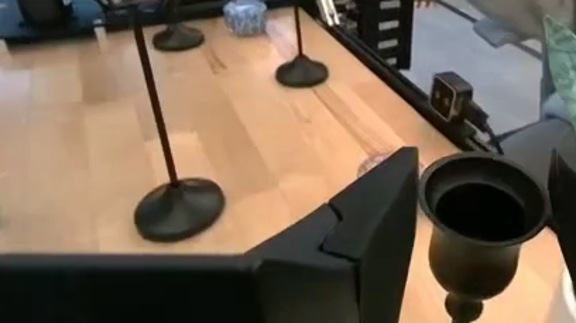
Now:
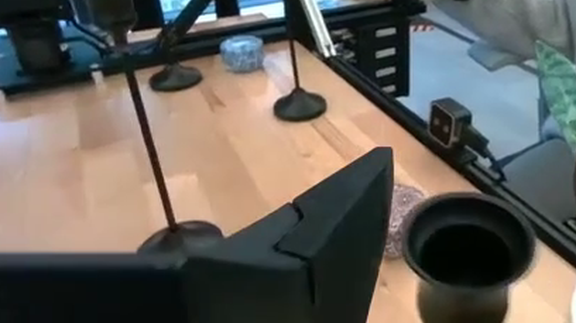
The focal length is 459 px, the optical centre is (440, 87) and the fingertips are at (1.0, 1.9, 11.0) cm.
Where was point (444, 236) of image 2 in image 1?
[460, 194]
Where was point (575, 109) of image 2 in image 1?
out of view
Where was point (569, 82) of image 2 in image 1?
out of view
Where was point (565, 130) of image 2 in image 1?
[570, 104]
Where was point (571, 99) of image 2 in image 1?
out of view
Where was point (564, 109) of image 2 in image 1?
[568, 84]
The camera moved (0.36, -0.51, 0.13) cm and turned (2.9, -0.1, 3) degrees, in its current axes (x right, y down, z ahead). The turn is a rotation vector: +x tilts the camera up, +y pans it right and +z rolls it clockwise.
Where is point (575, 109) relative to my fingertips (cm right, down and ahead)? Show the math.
In image 1: out of view, so can't triangulate
Depth: about 26.9 cm
Right of the camera = (x - centre x) * depth / focal length = (575 - 440) * 26.9 / 459 = 7.9 cm
Down from the camera = (y - centre y) * depth / focal length = (109 - 87) * 26.9 / 459 = 1.3 cm
From the fingertips = (right, down, depth) - fingertips = (7.9, 1.3, 26.9) - (1.0, 1.9, 11.0) = (6.9, -0.6, 15.9) cm
Would closing now pinch that exact spot? no
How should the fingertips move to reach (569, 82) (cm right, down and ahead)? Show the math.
In image 1: out of view, so can't triangulate
Depth: about 27.3 cm
Right of the camera = (x - centre x) * depth / focal length = (569 - 440) * 27.3 / 459 = 7.7 cm
Down from the camera = (y - centre y) * depth / focal length = (82 - 87) * 27.3 / 459 = -0.3 cm
From the fingertips = (right, down, depth) - fingertips = (7.7, -0.3, 27.3) - (1.0, 1.9, 11.0) = (6.7, -2.2, 16.3) cm
Would closing now pinch that exact spot? no
